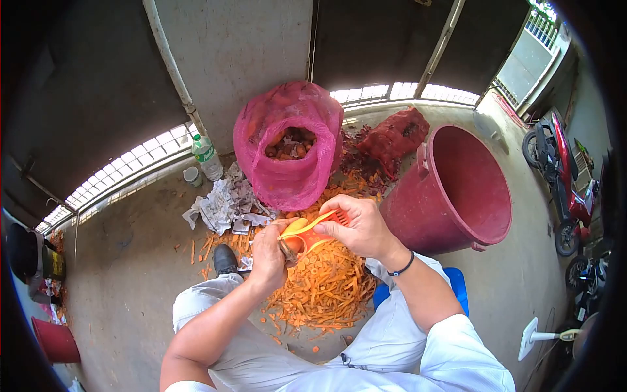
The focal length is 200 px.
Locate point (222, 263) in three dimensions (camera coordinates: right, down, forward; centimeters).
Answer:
(-36.8, 27.0, 75.5)

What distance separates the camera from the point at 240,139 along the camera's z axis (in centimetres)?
68.1

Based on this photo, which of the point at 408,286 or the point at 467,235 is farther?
the point at 467,235

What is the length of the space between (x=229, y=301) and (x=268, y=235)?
5.09 inches

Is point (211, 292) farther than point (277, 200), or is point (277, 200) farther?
point (277, 200)

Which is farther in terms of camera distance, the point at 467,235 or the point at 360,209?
the point at 467,235

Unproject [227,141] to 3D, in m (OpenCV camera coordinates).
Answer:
(-0.443, -0.308, 0.969)

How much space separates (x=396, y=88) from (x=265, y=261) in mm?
1494

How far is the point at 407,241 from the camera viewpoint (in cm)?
71.7

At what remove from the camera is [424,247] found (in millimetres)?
639

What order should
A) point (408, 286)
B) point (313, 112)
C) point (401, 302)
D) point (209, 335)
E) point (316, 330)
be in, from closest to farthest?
point (209, 335)
point (408, 286)
point (401, 302)
point (313, 112)
point (316, 330)

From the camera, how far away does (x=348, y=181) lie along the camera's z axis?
1.03 metres

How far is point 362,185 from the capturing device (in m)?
1.02

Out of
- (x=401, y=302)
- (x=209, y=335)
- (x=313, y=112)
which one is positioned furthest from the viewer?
(x=313, y=112)

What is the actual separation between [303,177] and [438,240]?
531 millimetres

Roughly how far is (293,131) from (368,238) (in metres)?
0.64

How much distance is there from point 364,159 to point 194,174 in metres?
0.92

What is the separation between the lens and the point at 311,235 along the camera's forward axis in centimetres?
31.9

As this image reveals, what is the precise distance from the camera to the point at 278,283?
0.998 feet

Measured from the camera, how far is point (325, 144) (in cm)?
63.1

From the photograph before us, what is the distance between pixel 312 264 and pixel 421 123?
112.1 cm

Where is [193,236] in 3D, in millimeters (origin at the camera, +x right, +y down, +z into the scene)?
(-575, 185, 856)

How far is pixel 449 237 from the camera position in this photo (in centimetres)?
49.3
